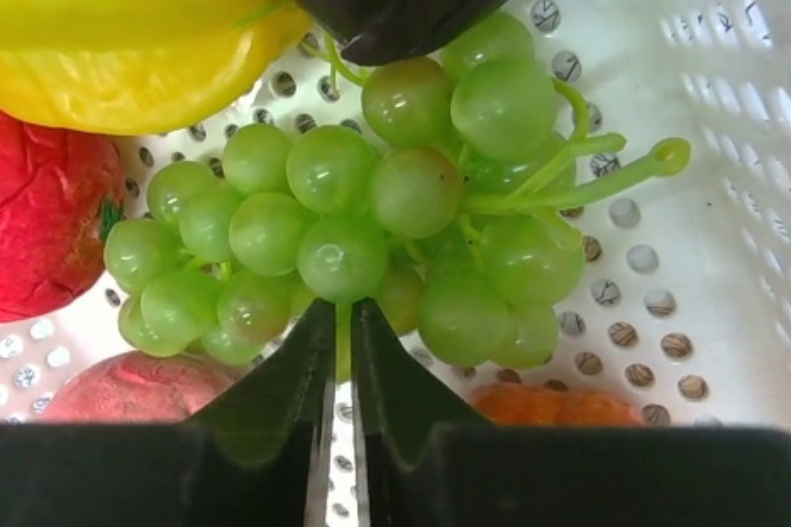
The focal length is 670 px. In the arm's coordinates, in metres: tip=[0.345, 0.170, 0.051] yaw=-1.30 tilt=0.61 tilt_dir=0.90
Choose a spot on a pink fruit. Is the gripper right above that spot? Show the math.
Pink fruit: pixel (132, 387)
Where the gripper would land: (343, 315)
Gap right in the image ≈ -0.056 m
Gap up in the image ≈ -0.030 m
Image right, in the arm's axes = (cos(yaw), sin(yaw)) = (cos(-1.30), sin(-1.30)) = (0.267, -0.964)
Image up, in the arm's axes = (-sin(yaw), cos(yaw)) = (0.964, 0.267)
Move = gap right · image right + gap up · image up = -0.056 · (0.267, -0.964) + (-0.030) · (0.964, 0.267) = (-0.044, 0.046) m
Goal = tip + move = (0.345, 0.170) + (-0.044, 0.046) = (0.301, 0.216) m
Distance to move = √((-0.044)² + 0.046²) = 0.064 m
Lined up (within 0.02 m)? 0.064 ≥ 0.02, so no
